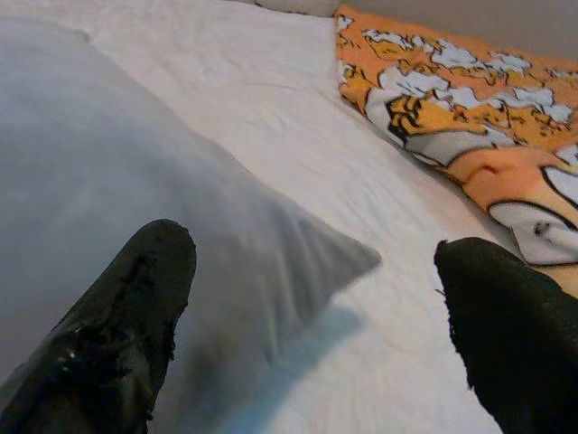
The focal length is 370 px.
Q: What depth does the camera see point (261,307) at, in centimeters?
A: Looks like 17.4 cm.
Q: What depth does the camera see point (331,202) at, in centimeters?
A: Looks like 40.4 cm.
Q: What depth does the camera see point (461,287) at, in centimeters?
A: Looks like 8.9 cm.
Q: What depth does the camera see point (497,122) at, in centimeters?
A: Looks like 61.4 cm.
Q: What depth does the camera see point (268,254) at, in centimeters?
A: Looks like 18.0 cm.
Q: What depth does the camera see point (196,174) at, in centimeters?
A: Looks like 17.8 cm.
